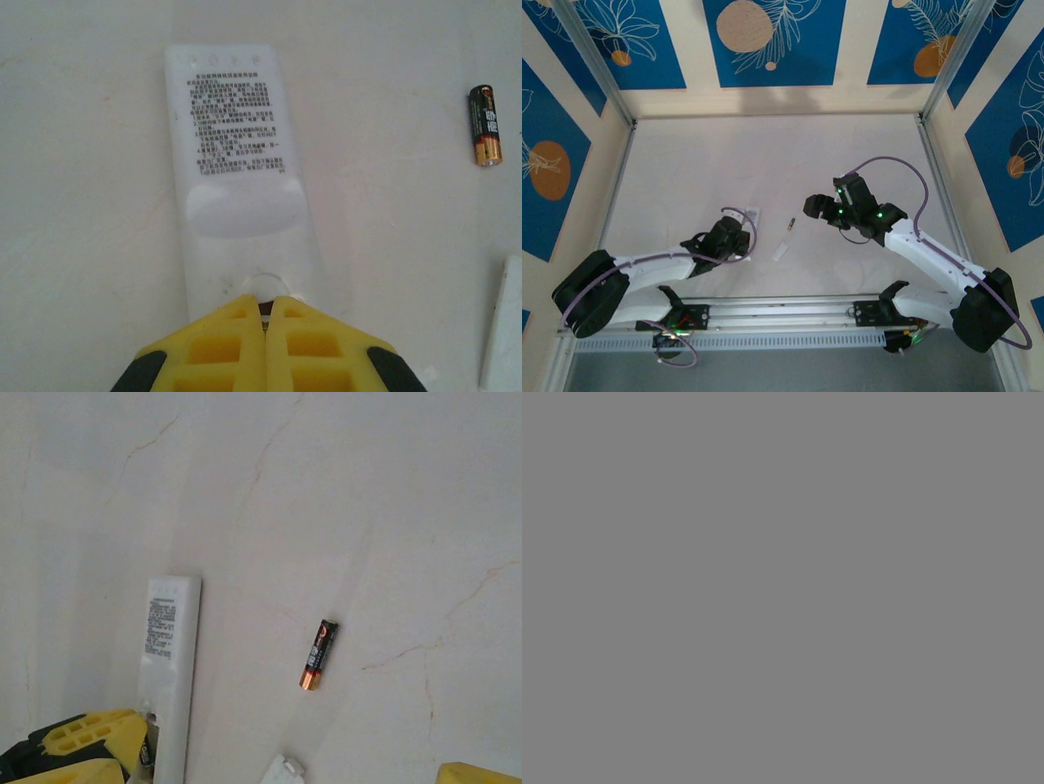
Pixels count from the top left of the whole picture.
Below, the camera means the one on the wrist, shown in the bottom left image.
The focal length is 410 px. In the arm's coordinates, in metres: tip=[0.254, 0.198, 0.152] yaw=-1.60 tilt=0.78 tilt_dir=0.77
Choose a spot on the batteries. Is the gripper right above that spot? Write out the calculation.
Batteries: at (147, 751)
Spot straight below the gripper: (437, 711)
Gap right in the picture ≈ -0.211 m
Gap up in the picture ≈ -0.047 m
Picture right, in the arm's axes = (cos(yaw), sin(yaw)) = (cos(-1.60), sin(-1.60)) = (-0.029, -1.000)
Picture up, in the arm's axes = (-sin(yaw), cos(yaw)) = (1.000, -0.029)
Move = gap right × picture right + gap up × picture up = -0.211 × (-0.029, -1.000) + (-0.047) × (1.000, -0.029) = (-0.041, 0.212) m
New position = tip + move = (0.254, 0.198) + (-0.041, 0.212) = (0.213, 0.410) m
Distance to move = √((-0.041)² + 0.212²) = 0.216 m
Lined up (within 0.02 m)? 0.216 ≥ 0.02, so no
